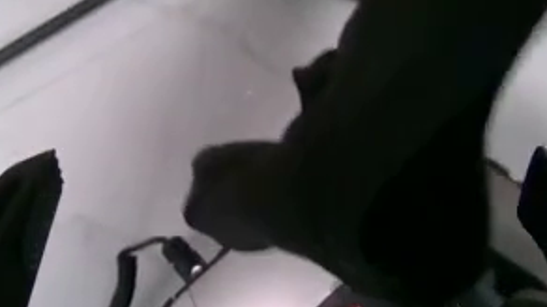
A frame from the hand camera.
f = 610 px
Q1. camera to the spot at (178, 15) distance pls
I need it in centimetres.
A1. ~87.6 cm

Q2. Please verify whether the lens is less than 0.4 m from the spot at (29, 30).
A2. no

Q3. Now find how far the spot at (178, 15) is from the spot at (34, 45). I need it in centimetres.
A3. ~20.4 cm

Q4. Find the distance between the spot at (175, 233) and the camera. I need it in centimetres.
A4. ~77.7 cm

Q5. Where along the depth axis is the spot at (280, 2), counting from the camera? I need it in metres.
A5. ~0.907 m

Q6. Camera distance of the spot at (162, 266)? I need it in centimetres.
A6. ~76.2 cm

